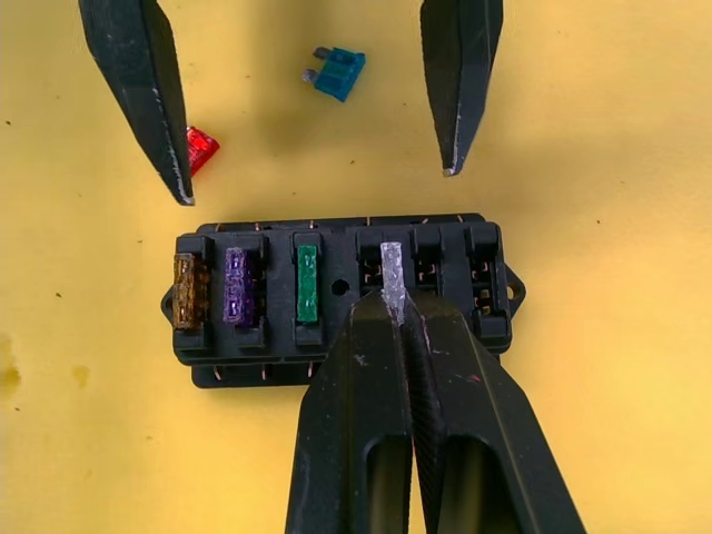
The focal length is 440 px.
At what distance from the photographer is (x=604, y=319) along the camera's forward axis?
0.148m

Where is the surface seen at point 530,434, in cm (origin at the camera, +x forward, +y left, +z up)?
(6.0, -2.4, -2.4)

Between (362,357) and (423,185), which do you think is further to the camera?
(423,185)

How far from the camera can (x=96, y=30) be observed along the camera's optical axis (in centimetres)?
9.8

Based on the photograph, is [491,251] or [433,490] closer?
[433,490]

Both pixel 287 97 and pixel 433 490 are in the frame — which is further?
pixel 287 97

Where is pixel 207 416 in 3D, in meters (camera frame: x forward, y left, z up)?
(0.137, 0.047, -0.048)

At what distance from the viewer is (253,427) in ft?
0.450

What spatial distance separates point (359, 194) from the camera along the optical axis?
154 mm

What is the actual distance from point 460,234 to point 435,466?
70 mm

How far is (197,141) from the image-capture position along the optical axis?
0.495 feet

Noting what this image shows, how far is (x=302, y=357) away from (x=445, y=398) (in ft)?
0.205

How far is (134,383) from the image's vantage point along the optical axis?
13.9cm

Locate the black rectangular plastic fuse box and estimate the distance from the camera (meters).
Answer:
(335, 295), 0.118 meters

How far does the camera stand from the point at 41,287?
144mm

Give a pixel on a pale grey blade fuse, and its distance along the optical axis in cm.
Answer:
(391, 268), 10.7 cm

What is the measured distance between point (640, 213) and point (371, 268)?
0.105 meters

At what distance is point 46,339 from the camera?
0.141m
